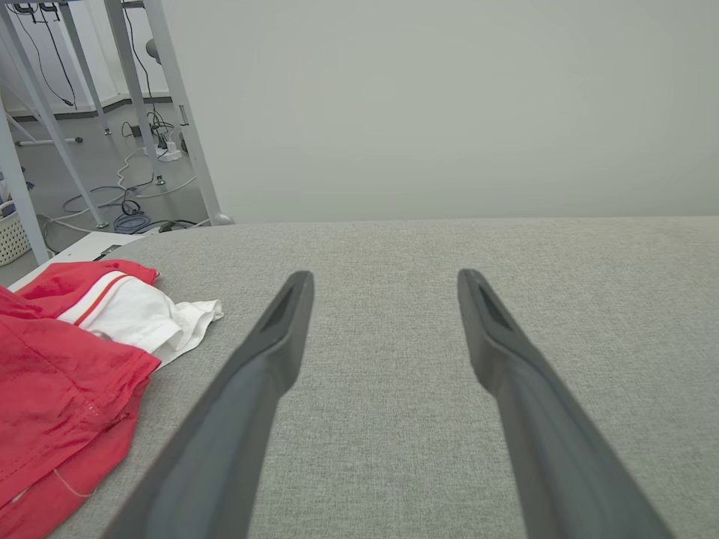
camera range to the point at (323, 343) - 29cm
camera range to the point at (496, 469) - 21cm
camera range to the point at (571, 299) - 31cm
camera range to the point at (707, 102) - 53cm
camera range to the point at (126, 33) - 116cm
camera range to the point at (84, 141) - 205cm
